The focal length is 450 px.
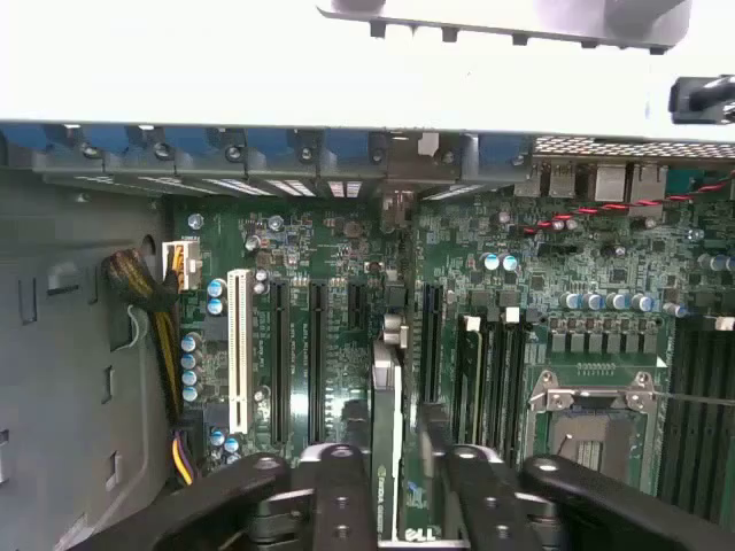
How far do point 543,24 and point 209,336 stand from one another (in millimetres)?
248

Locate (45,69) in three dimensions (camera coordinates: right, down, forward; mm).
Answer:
(-60, -40, 84)

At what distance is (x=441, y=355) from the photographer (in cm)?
24.9

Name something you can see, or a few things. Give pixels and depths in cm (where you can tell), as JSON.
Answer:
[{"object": "gpu", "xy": [388, 435]}, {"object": "CPU socket", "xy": [596, 425], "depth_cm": 25.6}]

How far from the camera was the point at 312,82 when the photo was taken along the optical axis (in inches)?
3.41

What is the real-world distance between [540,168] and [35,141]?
20.5 cm

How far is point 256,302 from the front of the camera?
0.792ft

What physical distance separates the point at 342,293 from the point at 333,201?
0.049 m

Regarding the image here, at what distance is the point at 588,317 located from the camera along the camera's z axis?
250 mm

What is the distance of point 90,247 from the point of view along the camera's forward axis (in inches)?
6.75

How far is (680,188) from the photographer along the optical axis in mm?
239

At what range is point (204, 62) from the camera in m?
0.085

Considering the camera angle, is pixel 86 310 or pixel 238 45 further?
pixel 86 310

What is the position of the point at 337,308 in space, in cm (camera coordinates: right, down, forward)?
(-1.6, 1.5, 24.5)

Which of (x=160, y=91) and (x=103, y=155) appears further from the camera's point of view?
(x=103, y=155)

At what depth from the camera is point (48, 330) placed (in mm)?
149

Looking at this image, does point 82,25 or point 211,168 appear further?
point 211,168

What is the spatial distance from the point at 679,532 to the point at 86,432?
0.188 m
